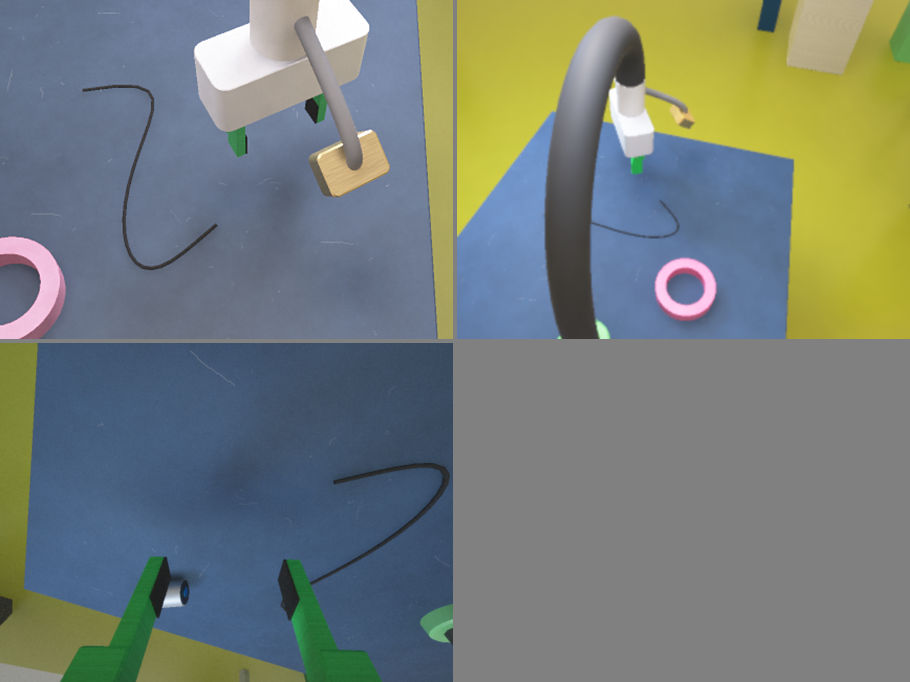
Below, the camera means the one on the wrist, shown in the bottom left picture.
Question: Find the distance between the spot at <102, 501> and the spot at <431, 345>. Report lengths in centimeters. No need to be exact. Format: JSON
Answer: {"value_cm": 27}

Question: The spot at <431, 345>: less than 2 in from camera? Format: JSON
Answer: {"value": false}

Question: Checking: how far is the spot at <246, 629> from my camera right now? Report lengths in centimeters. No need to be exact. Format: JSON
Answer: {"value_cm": 33}

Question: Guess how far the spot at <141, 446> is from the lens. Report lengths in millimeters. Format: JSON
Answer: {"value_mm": 151}

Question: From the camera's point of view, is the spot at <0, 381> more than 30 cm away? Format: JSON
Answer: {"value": true}

